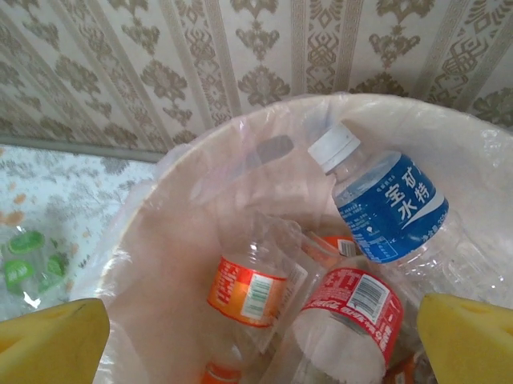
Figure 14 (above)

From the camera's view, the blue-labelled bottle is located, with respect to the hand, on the right.
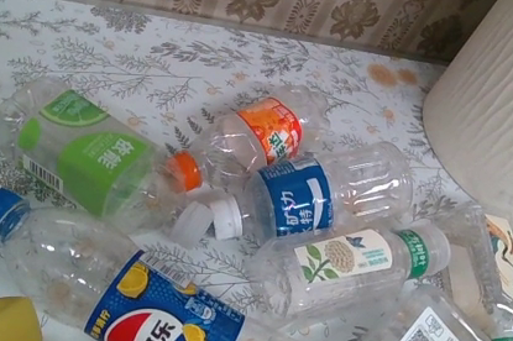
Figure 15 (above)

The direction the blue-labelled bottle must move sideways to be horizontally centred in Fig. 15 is right.
